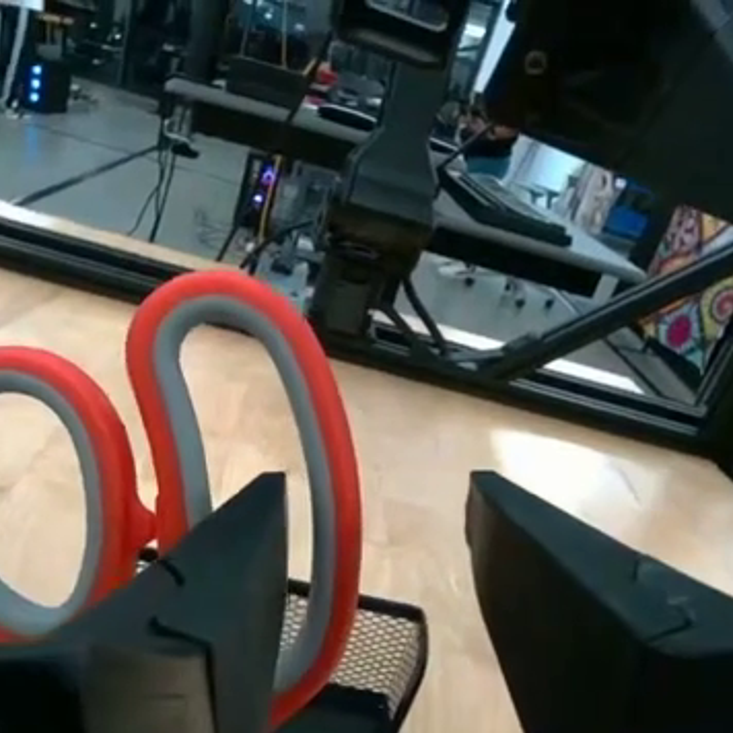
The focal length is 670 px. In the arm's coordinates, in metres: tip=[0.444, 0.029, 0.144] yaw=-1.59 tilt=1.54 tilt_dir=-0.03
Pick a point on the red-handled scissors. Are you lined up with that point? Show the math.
Red-handled scissors: pixel (219, 297)
Spot straight below the gripper: below the image
Gap right in the image ≈ -0.032 m
Gap up in the image ≈ 0.004 m
Image right, in the arm's axes = (cos(yaw), sin(yaw)) = (cos(-1.59), sin(-1.59)) = (-0.019, -1.000)
Image up, in the arm's axes = (-sin(yaw), cos(yaw)) = (1.000, -0.019)
Move = gap right × image right + gap up × image up = -0.032 × (-0.019, -1.000) + 0.004 × (1.000, -0.019) = (0.005, 0.032) m
Goal = tip + move = (0.444, 0.029) + (0.005, 0.032) = (0.449, 0.061) m
Length of the move = √(0.005² + 0.032²) = 0.032 m
Lined up (within 0.02 m)? 0.032 ≥ 0.02, so no
